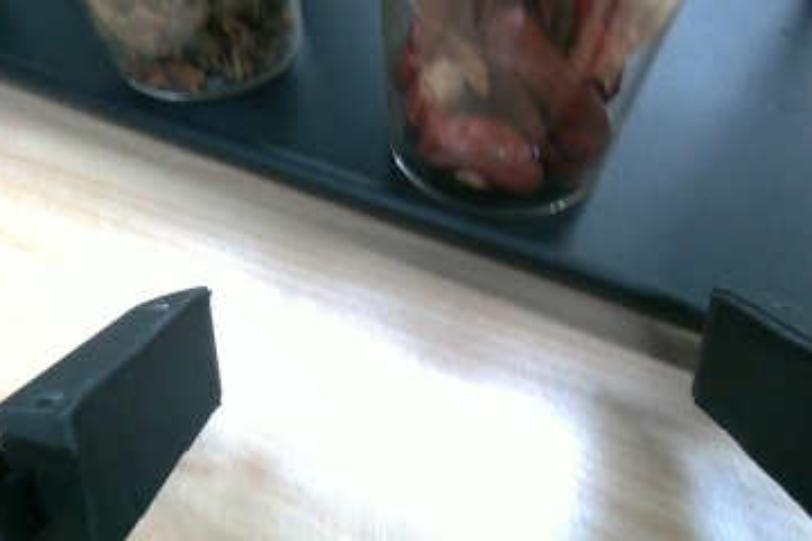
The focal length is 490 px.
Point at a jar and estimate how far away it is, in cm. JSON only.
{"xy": [515, 73], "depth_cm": 10.2}
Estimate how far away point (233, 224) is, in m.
0.14
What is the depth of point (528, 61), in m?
0.10
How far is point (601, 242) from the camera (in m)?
0.12
